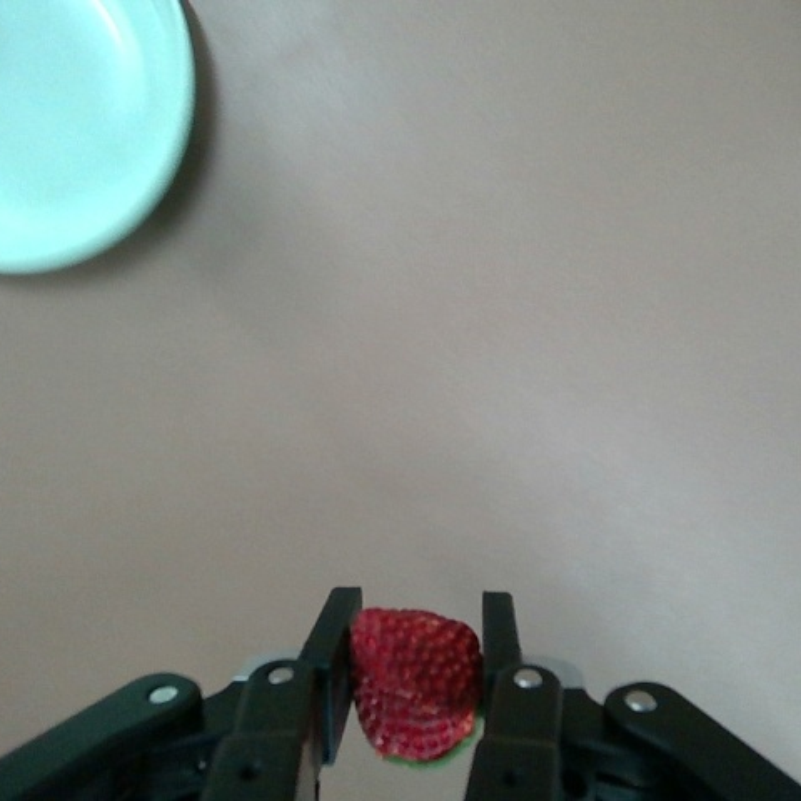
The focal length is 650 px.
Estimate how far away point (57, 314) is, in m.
0.355
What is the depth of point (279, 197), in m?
0.353
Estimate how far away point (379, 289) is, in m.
0.366
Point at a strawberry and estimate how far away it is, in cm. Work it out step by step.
Pixel: (416, 659)
Endpoints: (416, 611), (416, 760)
Apparent size = 760 - 611 = 149 px
True size ≈ 3.0 cm
Depth = focal length * true size / apparent size = 650 * 3.0 / 149 = 13.1 cm
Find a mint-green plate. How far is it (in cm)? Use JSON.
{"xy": [57, 100], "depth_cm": 33.2}
